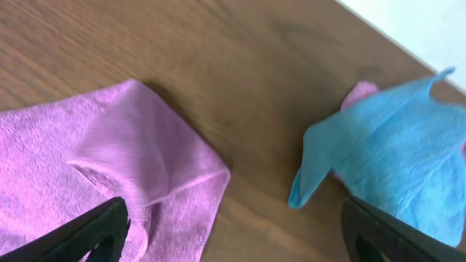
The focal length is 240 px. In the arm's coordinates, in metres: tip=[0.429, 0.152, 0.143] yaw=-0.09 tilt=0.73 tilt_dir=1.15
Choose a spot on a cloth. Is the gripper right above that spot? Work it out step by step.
Cloth: at (99, 145)
Where the gripper would land: (188, 201)
Error right in the image: about -0.079 m
Error up in the image: about 0.044 m
Image right, in the arm's axes = (cos(yaw), sin(yaw)) = (cos(-0.09), sin(-0.09)) = (0.996, -0.090)
Image up, in the arm's axes = (-sin(yaw), cos(yaw)) = (0.090, 0.996)
Move = error right * image right + error up * image up = -0.079 * (0.996, -0.090) + 0.044 * (0.090, 0.996) = (-0.075, 0.051) m
Goal = tip + move = (0.429, 0.152) + (-0.075, 0.051) = (0.354, 0.203) m
Length of the move = sqrt((-0.075)^2 + 0.051^2) = 0.091 m
Lined up (within 0.02 m)? 0.091 >= 0.02, so no
